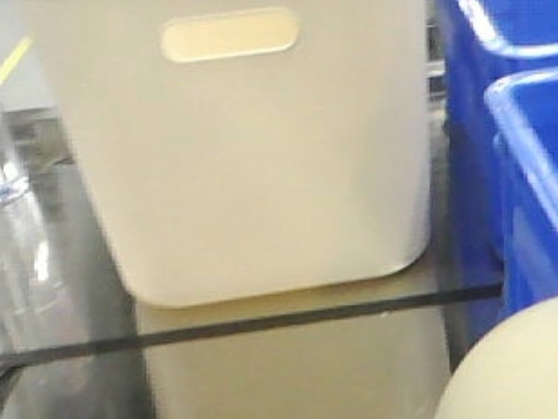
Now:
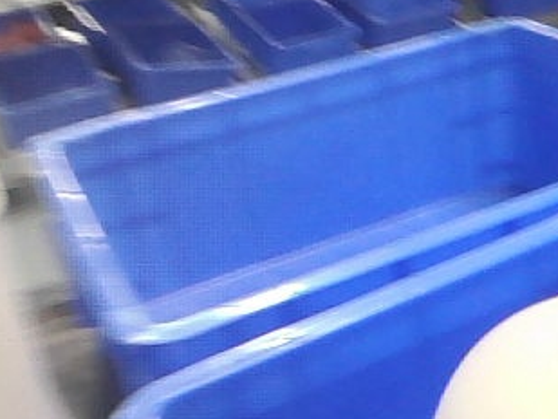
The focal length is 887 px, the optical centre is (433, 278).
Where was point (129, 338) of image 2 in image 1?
[495, 53]
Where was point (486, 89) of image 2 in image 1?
out of view
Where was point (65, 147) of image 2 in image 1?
out of view
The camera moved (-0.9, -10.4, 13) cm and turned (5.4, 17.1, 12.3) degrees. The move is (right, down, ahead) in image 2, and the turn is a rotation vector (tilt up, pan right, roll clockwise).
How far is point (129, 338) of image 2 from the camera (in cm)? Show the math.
In image 1: (495, 53)
Lens distortion: small
Corrected for the turn = (495, 53) rotated by (-5.4, -17.1, -12.3) degrees = (188, 155)
Shift in y = 155 - 338 = -183 px
Pixels from centre = 155 - 278 = -123 px
Depth = (focal length * move down - pixels from centre * move ahead) / shift = (887 * (-10.4) - (-123) * 13) / (-183) = (-9224.8 - (-1599)) / (-183) = -7625.8 / (-183) = 41.7 cm
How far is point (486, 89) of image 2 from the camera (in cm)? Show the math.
In image 1: out of view, so can't triangulate
Estimated depth: about 80.9 cm
